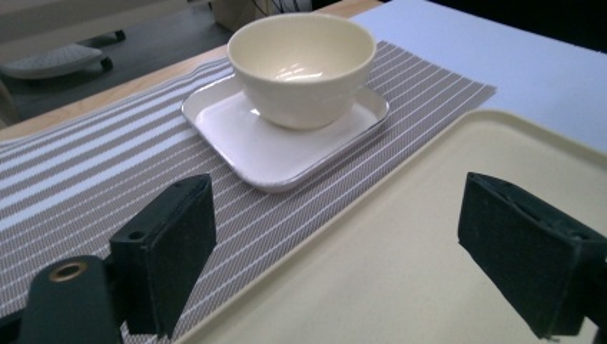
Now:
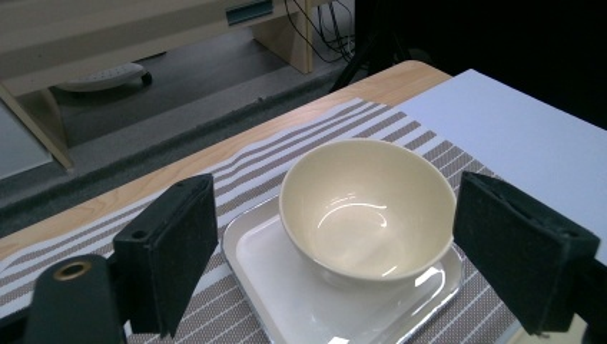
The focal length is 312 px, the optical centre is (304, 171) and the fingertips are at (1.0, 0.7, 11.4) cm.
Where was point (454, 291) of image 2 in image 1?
[380, 122]
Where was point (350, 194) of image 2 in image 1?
[292, 66]
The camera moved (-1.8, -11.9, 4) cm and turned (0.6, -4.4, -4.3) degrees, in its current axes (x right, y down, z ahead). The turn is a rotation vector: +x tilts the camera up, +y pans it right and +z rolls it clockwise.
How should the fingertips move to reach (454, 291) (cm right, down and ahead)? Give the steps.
In image 1: (380, 122)
Lens distortion: small
Without the rotation = (380, 122) rotated by (-0.6, 4.4, 4.3) degrees = (409, 131)
Shift in y = 131 - 291 = -160 px
Pixels from centre = 131 - 171 = -40 px
Depth = (focal length * move down - pixels from centre * move ahead) / shift = (312 * (-11.9) - (-40) * 4) / (-160) = (-3712.8 - (-160)) / (-160) = -3552.8 / (-160) = 22.2 cm
Right of the camera = (x - centre x) * depth / focal length = (454 - 304) * 22.2 / 312 = 10.7 cm
Down from the camera = (y - centre y) * depth / focal length = (291 - 171) * 22.2 / 312 = 8.5 cm
From the fingertips = (right, down, depth) - fingertips = (10.7, 8.5, 22.2) - (1.0, 0.7, 11.4) = (9.7, 7.8, 10.8) cm
Between the fingers? no
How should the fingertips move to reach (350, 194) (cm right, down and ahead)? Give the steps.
In image 1: (292, 66)
Lens distortion: small
Without the rotation = (292, 66) rotated by (-0.6, 4.4, 4.3) degrees = (324, 70)
Shift in y = 70 - 194 = -124 px
Pixels from centre = 70 - 171 = -101 px
Depth = (focal length * move down - pixels from centre * move ahead) / shift = (312 * (-11.9) - (-101) * 4) / (-124) = (-3712.8 - (-404)) / (-124) = -3308.8 / (-124) = 26.7 cm
Right of the camera = (x - centre x) * depth / focal length = (350 - 304) * 26.7 / 312 = 3.9 cm
Down from the camera = (y - centre y) * depth / focal length = (194 - 171) * 26.7 / 312 = 2.0 cm
From the fingertips = (right, down, depth) - fingertips = (3.9, 2.0, 26.7) - (1.0, 0.7, 11.4) = (2.9, 1.3, 15.3) cm
Between the fingers? no
